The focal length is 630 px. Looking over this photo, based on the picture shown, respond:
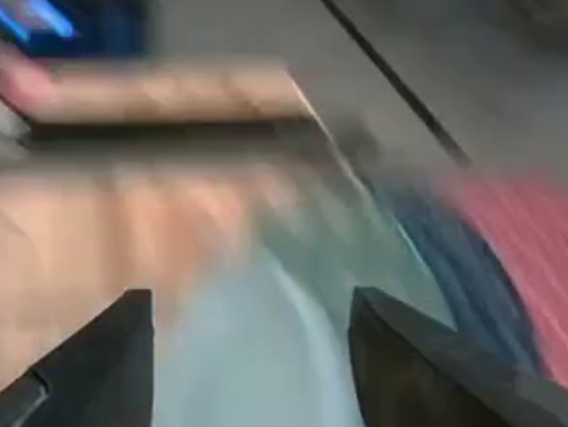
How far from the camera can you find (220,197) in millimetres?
530

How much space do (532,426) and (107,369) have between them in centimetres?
4.6

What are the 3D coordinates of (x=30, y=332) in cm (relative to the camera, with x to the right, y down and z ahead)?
(-16.2, 7.6, 38.7)

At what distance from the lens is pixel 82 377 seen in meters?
0.07

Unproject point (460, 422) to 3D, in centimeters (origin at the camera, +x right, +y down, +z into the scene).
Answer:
(2.0, 2.3, 7.3)

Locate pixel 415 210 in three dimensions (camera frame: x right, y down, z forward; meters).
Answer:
(0.043, -0.001, 0.217)

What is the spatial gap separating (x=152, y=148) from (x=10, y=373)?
0.26 metres

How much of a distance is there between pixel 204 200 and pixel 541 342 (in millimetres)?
359

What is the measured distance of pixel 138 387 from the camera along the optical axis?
3.33 inches

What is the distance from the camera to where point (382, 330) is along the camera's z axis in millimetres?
93

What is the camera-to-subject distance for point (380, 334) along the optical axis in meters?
0.09

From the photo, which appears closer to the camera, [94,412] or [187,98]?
[94,412]

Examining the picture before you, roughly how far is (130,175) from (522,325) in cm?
39.8

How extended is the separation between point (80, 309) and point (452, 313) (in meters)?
0.29

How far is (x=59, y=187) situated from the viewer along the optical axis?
1.655ft

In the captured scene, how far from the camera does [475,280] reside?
19.8cm

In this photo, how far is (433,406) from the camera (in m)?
0.08

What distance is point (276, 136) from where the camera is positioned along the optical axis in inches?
24.24

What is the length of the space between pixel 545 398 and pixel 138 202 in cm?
46.0
